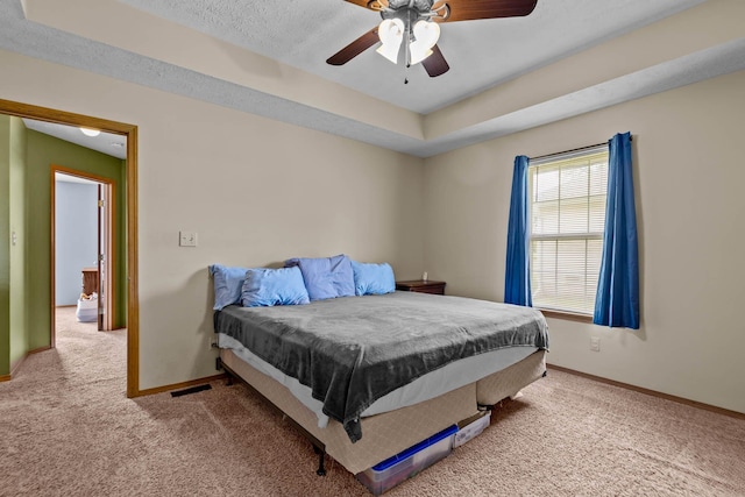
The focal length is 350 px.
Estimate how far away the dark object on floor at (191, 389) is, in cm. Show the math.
Edges: (170, 395), (211, 386)
Physical size ~ 33.3 cm
Size in pixels = sqrt((211 - 170)**2 + (395 - 386)**2) = 42 px
Depth = focal length * physical size / size in pixels = 350 * 33.3 / 42 = 277.5 cm
